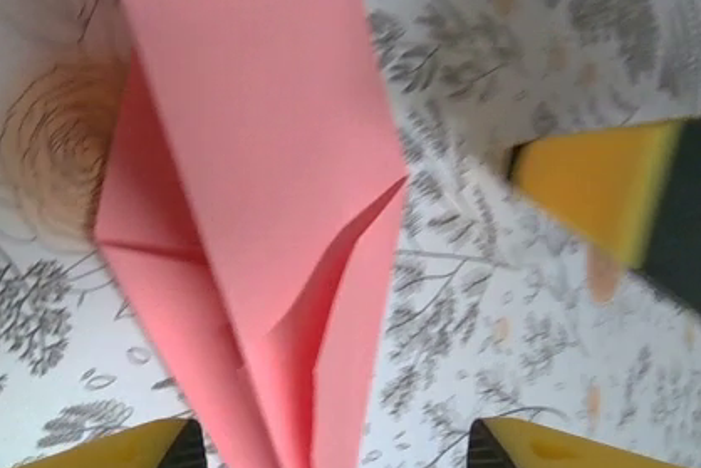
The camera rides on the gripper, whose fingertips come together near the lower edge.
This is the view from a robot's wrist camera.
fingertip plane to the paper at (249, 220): 6.4 centimetres.
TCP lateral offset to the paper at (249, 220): 1.9 centimetres left.
